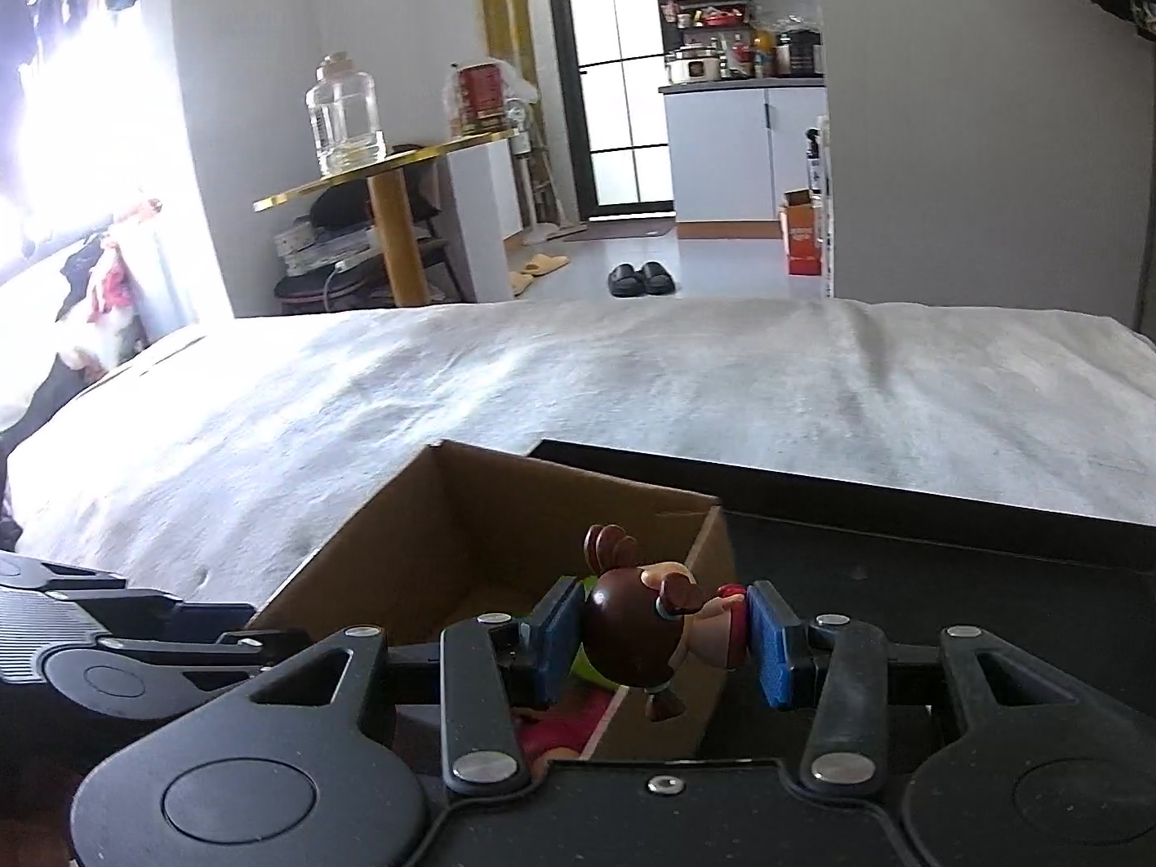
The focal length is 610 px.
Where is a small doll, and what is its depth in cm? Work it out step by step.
Position in the image: (651, 616)
Edges: (620, 683), (681, 565)
Size in pixels = √((681 - 620)² + (683 - 565)²) = 133 px
True size ≈ 2.7 cm
Distance = focal length × true size / size in pixels = 610 × 2.7 / 133 = 12.4 cm
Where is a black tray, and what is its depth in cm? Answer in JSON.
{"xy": [1087, 594], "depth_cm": 26.6}
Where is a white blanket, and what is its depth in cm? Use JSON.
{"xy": [215, 462], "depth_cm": 51.7}
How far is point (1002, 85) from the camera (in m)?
1.105
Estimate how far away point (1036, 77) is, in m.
1.060
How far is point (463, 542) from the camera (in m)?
0.304
